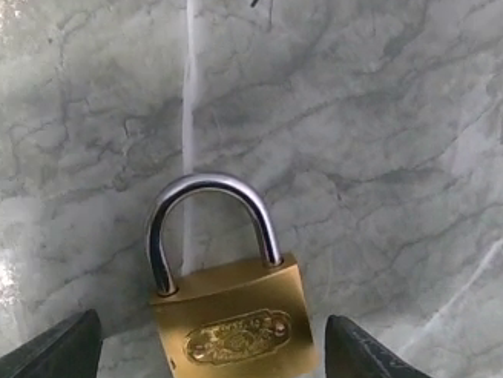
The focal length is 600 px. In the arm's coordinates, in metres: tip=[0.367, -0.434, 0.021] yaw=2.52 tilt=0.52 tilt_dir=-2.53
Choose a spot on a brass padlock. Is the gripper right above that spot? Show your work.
Brass padlock: at (233, 326)
Where the gripper would land: (210, 325)
Gap right in the picture ≈ 0.005 m
Gap up in the picture ≈ 0.001 m
Picture right, in the arm's axes = (cos(yaw), sin(yaw)) = (cos(2.52), sin(2.52)) = (-0.813, 0.582)
Picture up, in the arm's axes = (-sin(yaw), cos(yaw)) = (-0.582, -0.813)
Move = gap right × picture right + gap up × picture up = 0.005 × (-0.813, 0.582) + 0.001 × (-0.582, -0.813) = (-0.005, 0.002) m
Goal = tip + move = (0.367, -0.434) + (-0.005, 0.002) = (0.362, -0.432) m
Length of the move = √((-0.005)² + 0.002²) = 0.005 m
Lined up (within 0.02 m)? 0.005 < 0.02, so yes
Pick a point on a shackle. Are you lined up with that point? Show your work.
Shackle: at (190, 185)
Where the gripper would land: (210, 325)
Gap right in the picture ≈ -0.004 m
Gap up in the picture ≈ 0.034 m
Picture right, in the arm's axes = (cos(yaw), sin(yaw)) = (cos(2.52), sin(2.52)) = (-0.813, 0.582)
Picture up, in the arm's axes = (-sin(yaw), cos(yaw)) = (-0.582, -0.813)
Move = gap right × picture right + gap up × picture up = -0.004 × (-0.813, 0.582) + 0.034 × (-0.582, -0.813) = (-0.017, -0.030) m
Goal = tip + move = (0.367, -0.434) + (-0.017, -0.030) = (0.350, -0.464) m
Length of the move = √((-0.017)² + (-0.030)²) = 0.034 m
Lined up (within 0.02 m)? 0.034 ≥ 0.02, so no
